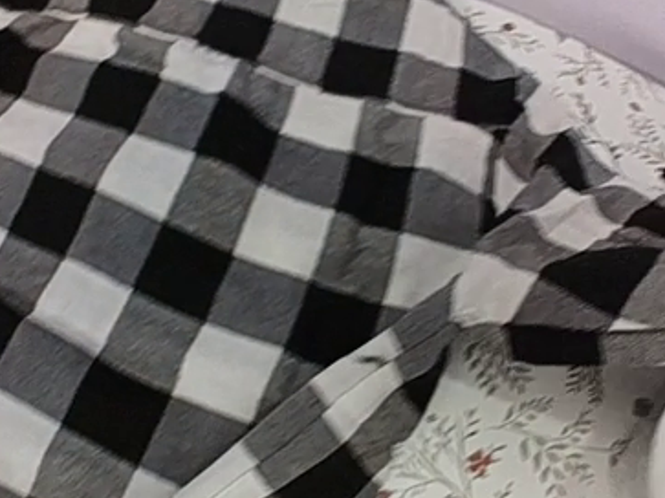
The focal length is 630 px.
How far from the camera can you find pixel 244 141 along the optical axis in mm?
327

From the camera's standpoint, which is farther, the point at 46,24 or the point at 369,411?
the point at 46,24

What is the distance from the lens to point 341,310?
303 millimetres

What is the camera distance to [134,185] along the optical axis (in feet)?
1.032

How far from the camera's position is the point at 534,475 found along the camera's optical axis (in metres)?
0.287

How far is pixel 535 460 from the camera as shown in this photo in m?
0.289

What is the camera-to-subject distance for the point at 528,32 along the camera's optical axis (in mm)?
402

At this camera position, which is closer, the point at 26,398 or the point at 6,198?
the point at 26,398

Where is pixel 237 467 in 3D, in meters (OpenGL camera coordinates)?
(-0.038, -0.089, -0.241)

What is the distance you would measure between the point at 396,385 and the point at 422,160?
0.427ft

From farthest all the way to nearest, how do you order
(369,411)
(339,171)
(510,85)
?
(510,85) > (339,171) > (369,411)

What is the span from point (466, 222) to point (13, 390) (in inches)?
9.40

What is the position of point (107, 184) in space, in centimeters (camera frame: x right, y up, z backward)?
(-11.8, 3.5, -31.3)

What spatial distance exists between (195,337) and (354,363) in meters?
0.082

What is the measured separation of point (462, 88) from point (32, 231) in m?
0.253

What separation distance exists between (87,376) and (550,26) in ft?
1.278

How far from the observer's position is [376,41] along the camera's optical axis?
0.360 meters

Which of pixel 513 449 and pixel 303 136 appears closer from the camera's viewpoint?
pixel 513 449

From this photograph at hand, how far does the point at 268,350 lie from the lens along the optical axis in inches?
11.40

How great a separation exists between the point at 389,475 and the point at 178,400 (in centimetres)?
10.4

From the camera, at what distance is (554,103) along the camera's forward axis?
0.373m

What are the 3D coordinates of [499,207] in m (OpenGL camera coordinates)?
(0.091, 0.023, -0.333)

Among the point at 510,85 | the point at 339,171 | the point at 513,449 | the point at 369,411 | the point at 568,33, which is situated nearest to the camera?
the point at 369,411
